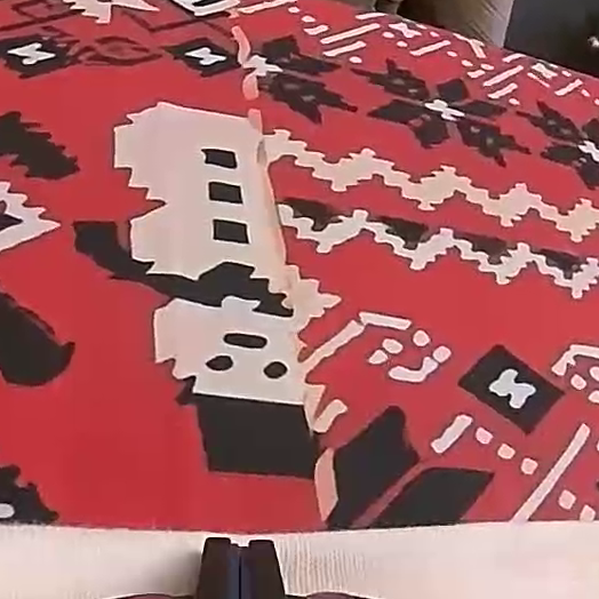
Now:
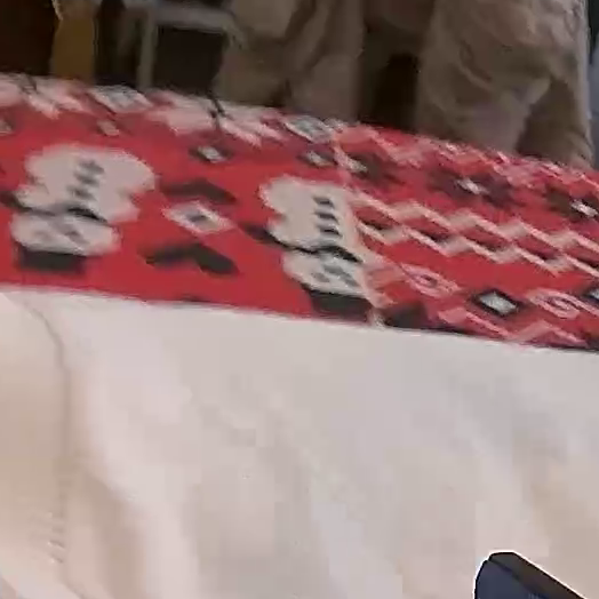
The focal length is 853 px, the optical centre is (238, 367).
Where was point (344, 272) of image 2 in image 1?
[257, 338]
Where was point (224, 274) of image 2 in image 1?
[35, 372]
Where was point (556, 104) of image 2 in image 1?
out of view
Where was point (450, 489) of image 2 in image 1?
out of view
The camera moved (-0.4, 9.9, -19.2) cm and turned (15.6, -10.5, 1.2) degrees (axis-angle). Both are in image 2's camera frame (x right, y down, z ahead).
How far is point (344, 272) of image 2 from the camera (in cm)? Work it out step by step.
Match in image 1: (257, 338)
Lens distortion: small
Corrected for the turn = (257, 338) rotated by (-15.6, 10.5, -1.2) degrees = (422, 575)
Disparity in y = 575 - 272 = 303 px
Pixels from centre = 575 - 367 = 208 px
Depth = (focal length × move down - pixels from centre × move ahead) / disparity = (853 × 9.9 - 208 × (-19.2)) / 303 = (8444.7 - (-3993.6)) / 303 = 12438.3 / 303 = 41.1 cm
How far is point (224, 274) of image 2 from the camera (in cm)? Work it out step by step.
Match in image 1: (35, 372)
Lens distortion: small
Corrected for the turn = (35, 372) rotated by (-15.6, 10.5, -1.2) degrees = (194, 611)
Disparity in y = 611 - 274 = 337 px
Pixels from centre = 611 - 367 = 244 px
Depth = (focal length × move down - pixels from centre × move ahead) / disparity = (853 × 9.9 - 244 × (-19.2)) / 337 = (8444.7 - (-4684.8)) / 337 = 13129.5 / 337 = 39.0 cm
